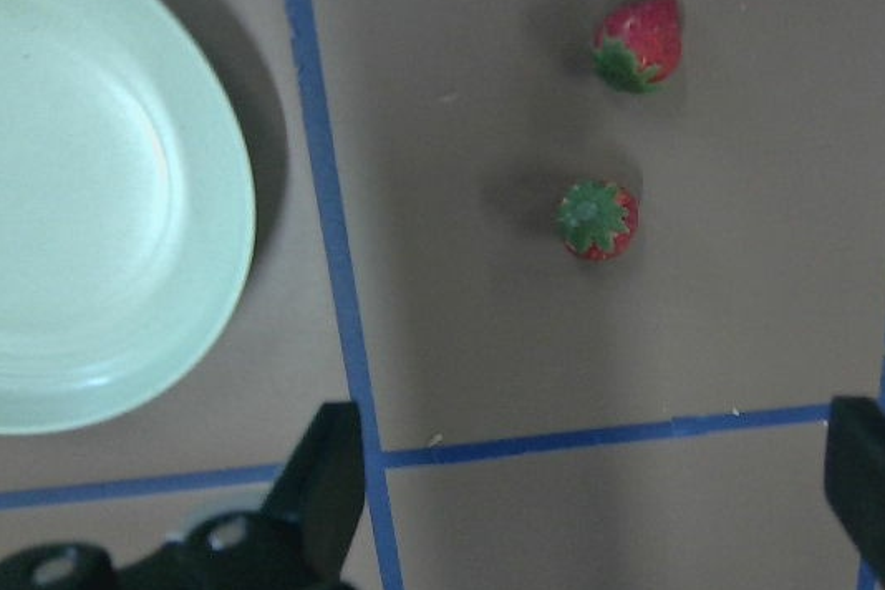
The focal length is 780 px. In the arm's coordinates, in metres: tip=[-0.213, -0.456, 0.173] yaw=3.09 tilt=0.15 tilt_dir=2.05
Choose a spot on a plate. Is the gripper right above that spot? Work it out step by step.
Plate: pixel (123, 193)
Going straight down, the gripper lands at: (543, 191)
Offset right in the picture ≈ -0.158 m
Offset up in the picture ≈ 0.009 m
Picture right, in the arm's axes = (cos(yaw), sin(yaw)) = (cos(3.09), sin(3.09)) = (-0.999, 0.052)
Picture up, in the arm's axes = (-sin(yaw), cos(yaw)) = (-0.052, -0.999)
Move = offset right × picture right + offset up × picture up = -0.158 × (-0.999, 0.052) + 0.009 × (-0.052, -0.999) = (0.157, -0.017) m
Goal = tip + move = (-0.213, -0.456) + (0.157, -0.017) = (-0.056, -0.473) m
Length of the move = √(0.157² + (-0.017)²) = 0.158 m
Lined up (within 0.02 m)? 0.158 ≥ 0.02, so no
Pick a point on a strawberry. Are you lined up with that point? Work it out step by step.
Strawberry: pixel (640, 37)
Going straight down, the gripper lands at: (543, 191)
Offset right in the picture ≈ 0.032 m
Offset up in the picture ≈ 0.063 m
Picture right, in the arm's axes = (cos(yaw), sin(yaw)) = (cos(3.09), sin(3.09)) = (-0.999, 0.052)
Picture up, in the arm's axes = (-sin(yaw), cos(yaw)) = (-0.052, -0.999)
Move = offset right × picture right + offset up × picture up = 0.032 × (-0.999, 0.052) + 0.063 × (-0.052, -0.999) = (-0.035, -0.061) m
Goal = tip + move = (-0.213, -0.456) + (-0.035, -0.061) = (-0.248, -0.517) m
Length of the move = √((-0.035)² + (-0.061)²) = 0.070 m
Lined up (within 0.02 m)? 0.070 ≥ 0.02, so no
